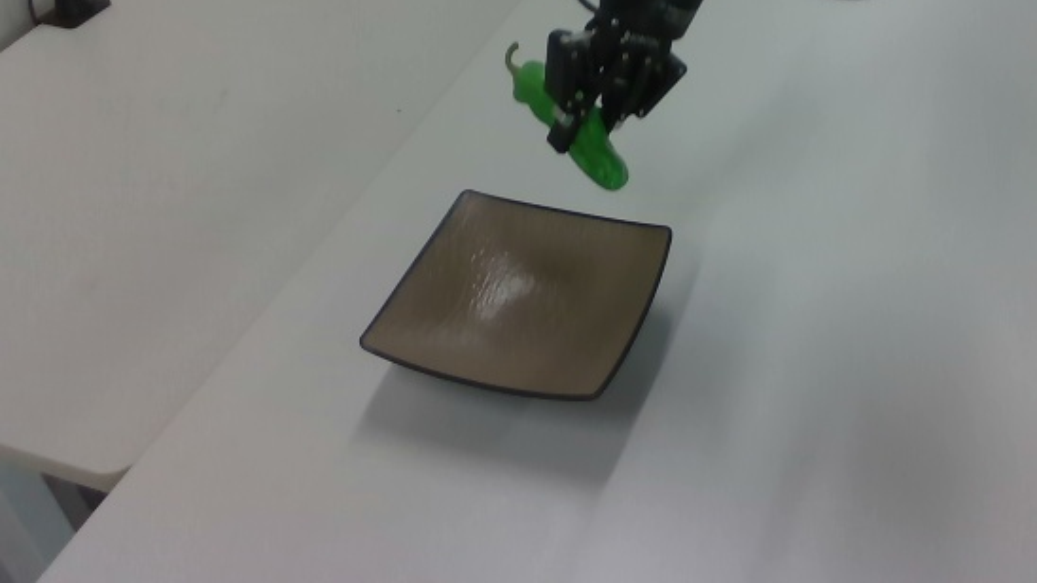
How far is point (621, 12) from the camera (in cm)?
86.7
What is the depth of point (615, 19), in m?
0.871
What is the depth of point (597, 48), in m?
0.882
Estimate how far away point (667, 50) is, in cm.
92.6
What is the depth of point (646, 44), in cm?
90.8
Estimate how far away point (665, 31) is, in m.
0.871
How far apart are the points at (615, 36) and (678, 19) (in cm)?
5.0
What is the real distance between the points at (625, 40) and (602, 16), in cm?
2.9
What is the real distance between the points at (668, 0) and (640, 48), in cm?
6.1
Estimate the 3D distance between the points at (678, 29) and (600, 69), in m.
0.069
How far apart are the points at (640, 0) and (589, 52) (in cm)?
6.6
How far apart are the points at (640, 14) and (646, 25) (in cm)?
1.0
